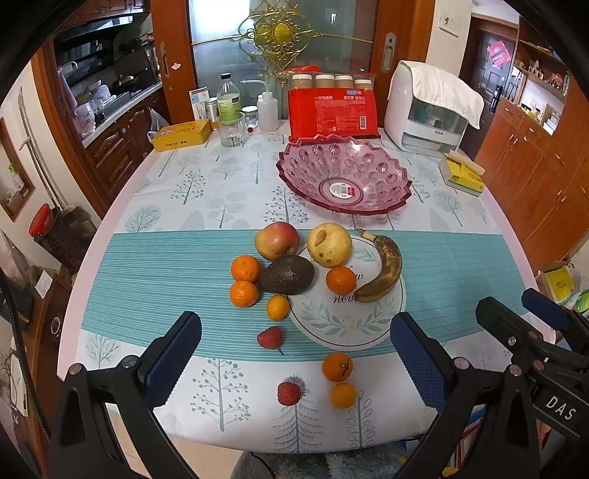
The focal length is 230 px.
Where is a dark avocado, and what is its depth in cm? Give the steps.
Pixel: (289, 275)
Edges: (261, 270), (312, 278)
Size in the image = sqrt((312 - 261)^2 + (278 - 270)^2) = 52 px
Physical size: about 7.4 cm
Depth = focal length * physical size / size in the image = 230 * 7.4 / 52 = 32.7 cm
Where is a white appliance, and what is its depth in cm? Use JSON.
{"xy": [430, 127], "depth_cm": 51.1}
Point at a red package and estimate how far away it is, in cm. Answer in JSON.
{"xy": [344, 112], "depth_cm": 55.1}
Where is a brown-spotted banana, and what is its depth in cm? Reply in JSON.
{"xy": [387, 248], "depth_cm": 36.2}
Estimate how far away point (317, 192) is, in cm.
46.8
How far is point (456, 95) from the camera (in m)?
0.407
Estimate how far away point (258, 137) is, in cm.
62.2
